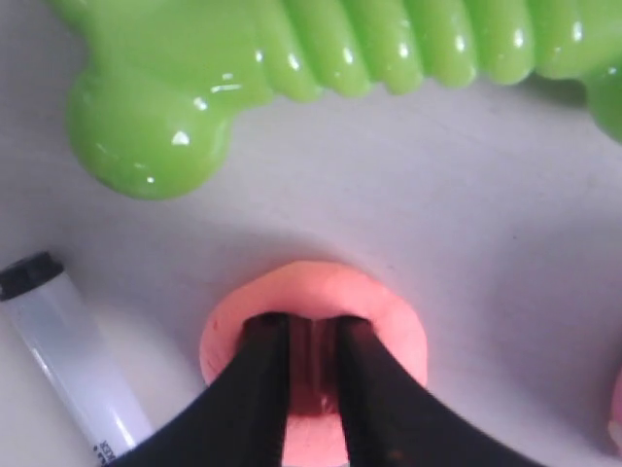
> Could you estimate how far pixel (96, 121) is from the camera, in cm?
~9 cm
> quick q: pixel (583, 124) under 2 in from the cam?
no
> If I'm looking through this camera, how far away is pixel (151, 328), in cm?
~13 cm
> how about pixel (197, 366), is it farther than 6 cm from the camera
yes
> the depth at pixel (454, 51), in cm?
~9 cm
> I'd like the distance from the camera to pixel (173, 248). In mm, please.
~121 mm
